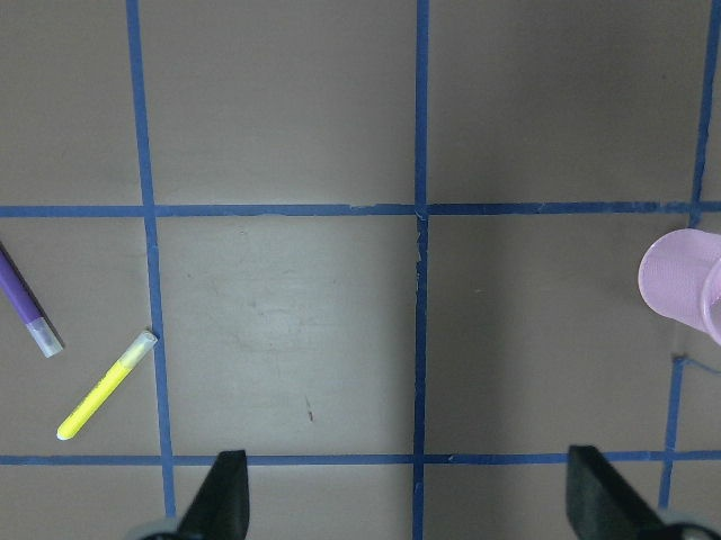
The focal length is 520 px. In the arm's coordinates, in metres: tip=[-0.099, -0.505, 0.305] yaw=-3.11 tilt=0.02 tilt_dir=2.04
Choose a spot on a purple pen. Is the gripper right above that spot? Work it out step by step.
Purple pen: at (11, 281)
Where the gripper would land: (376, 289)
Offset right in the image ≈ -0.327 m
Offset up in the image ≈ 0.016 m
Image right, in the arm's axes = (cos(yaw), sin(yaw)) = (cos(-3.11), sin(-3.11)) = (-1.000, -0.032)
Image up, in the arm's axes = (-sin(yaw), cos(yaw)) = (0.032, -1.000)
Move = offset right × image right + offset up × image up = -0.327 × (-1.000, -0.032) + 0.016 × (0.032, -1.000) = (0.328, -0.006) m
Target = tip + move = (-0.099, -0.505) + (0.328, -0.006) = (0.229, -0.511) m
Distance to move = √(0.328² + (-0.006)²) = 0.328 m
Lined up (within 0.02 m)? 0.328 ≥ 0.02, so no
